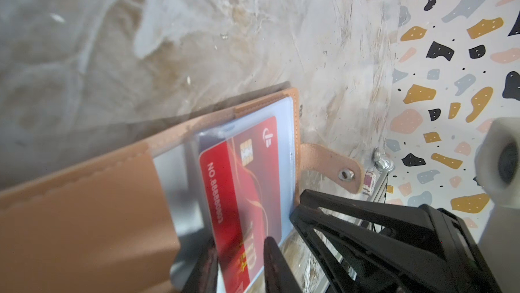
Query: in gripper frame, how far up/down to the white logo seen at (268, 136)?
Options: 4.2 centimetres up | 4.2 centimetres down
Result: 4.2 centimetres up
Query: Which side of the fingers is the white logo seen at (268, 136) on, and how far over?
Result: 1.4 centimetres to the right
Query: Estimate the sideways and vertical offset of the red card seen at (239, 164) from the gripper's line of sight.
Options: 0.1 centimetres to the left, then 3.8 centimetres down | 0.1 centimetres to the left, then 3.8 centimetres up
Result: 0.1 centimetres to the left, then 3.8 centimetres up
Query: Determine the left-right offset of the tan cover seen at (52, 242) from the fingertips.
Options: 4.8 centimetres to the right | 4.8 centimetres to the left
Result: 4.8 centimetres to the left
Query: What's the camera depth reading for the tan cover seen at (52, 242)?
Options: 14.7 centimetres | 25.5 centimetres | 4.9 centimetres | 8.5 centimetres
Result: 4.9 centimetres
